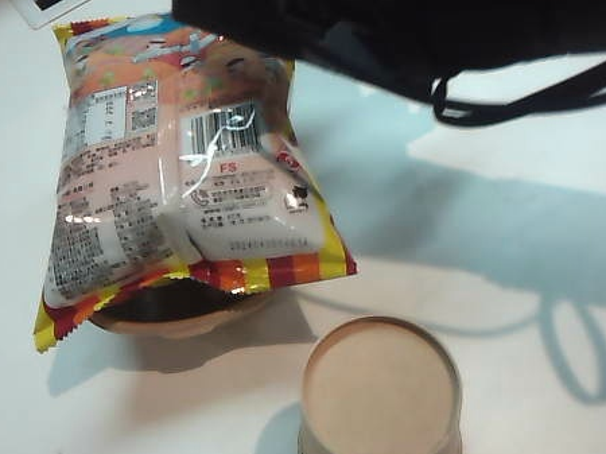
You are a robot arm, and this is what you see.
In camera coordinates, pixel (x=330, y=282) has a depth of 0.331 m.
Of pixel (x=68, y=268) and pixel (x=167, y=371), the one farther from the camera is pixel (x=167, y=371).
From where the picture was taken, pixel (x=362, y=422) is about 0.197 m away.
